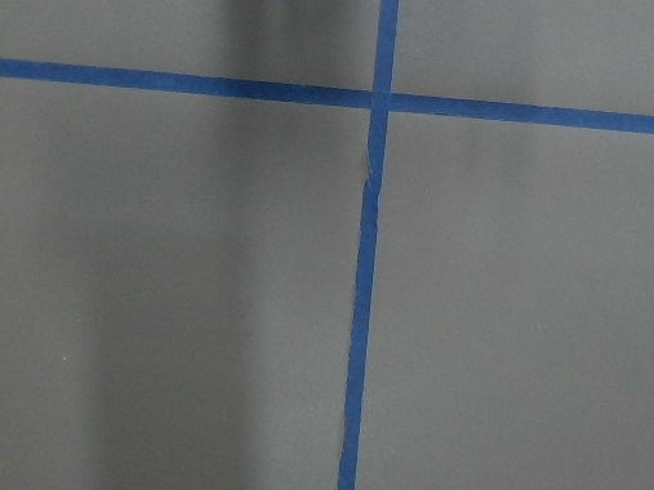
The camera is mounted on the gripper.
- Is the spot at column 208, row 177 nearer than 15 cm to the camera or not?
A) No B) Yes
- A) No
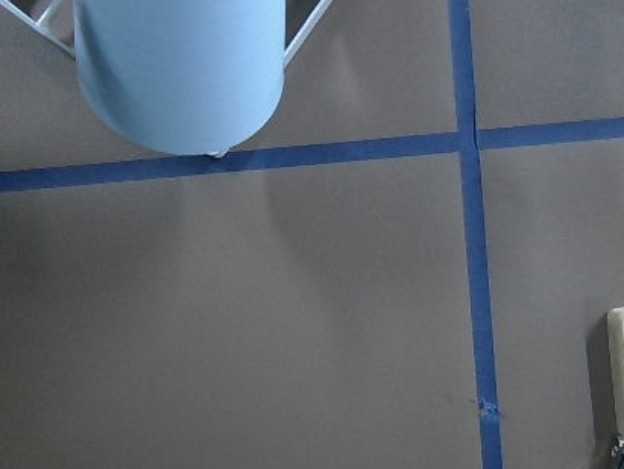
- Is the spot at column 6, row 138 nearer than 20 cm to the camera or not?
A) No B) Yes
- A) No
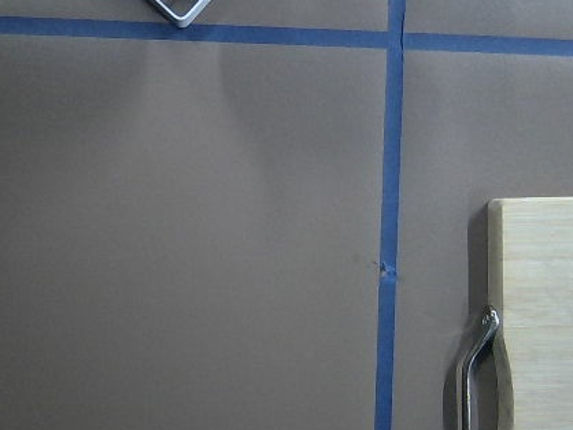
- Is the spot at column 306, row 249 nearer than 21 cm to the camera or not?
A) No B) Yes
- A) No
